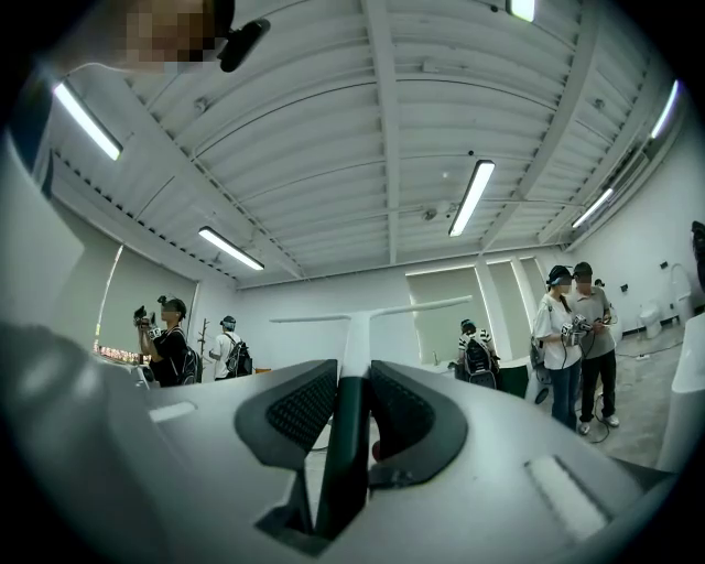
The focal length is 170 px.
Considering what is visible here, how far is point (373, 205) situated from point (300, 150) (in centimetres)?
104.3

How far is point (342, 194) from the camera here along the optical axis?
5.713 ft

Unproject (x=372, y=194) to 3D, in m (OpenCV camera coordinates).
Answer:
(0.204, -0.956, 1.775)

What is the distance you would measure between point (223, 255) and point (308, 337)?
222.7cm

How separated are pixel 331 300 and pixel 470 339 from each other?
2.394 m

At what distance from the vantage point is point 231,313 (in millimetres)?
3342

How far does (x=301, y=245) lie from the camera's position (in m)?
2.568

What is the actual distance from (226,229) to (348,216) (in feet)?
5.847

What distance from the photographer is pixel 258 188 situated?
4.960ft

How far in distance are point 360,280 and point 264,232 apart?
6.195 feet

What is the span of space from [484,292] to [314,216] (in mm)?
3245

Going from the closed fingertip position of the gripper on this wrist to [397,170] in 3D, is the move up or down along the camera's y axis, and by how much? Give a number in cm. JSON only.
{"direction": "up", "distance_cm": 101.8}

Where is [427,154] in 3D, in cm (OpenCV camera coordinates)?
(70.4, -118.9, 130.7)

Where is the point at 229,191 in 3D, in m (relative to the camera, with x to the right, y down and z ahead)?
(-1.382, -0.956, 1.445)

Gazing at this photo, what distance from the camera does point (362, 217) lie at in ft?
6.763

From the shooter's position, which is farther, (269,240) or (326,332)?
(326,332)

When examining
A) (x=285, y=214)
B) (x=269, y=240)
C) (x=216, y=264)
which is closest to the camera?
(x=285, y=214)

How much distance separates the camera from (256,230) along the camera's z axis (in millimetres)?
2066

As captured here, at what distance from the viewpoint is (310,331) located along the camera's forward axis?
297.9 cm

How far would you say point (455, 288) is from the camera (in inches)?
113.56

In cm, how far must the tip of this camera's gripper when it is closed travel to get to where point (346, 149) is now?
166.8

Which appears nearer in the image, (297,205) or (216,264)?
(297,205)

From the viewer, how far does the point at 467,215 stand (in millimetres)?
1631

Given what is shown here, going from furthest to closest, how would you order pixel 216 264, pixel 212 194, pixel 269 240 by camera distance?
1. pixel 216 264
2. pixel 269 240
3. pixel 212 194

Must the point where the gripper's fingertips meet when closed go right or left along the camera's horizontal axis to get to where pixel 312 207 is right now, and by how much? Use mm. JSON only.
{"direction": "left", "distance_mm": 510}

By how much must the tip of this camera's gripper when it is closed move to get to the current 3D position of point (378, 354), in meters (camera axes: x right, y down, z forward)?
(0.401, 1.240, 2.529)

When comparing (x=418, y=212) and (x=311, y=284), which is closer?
(x=418, y=212)
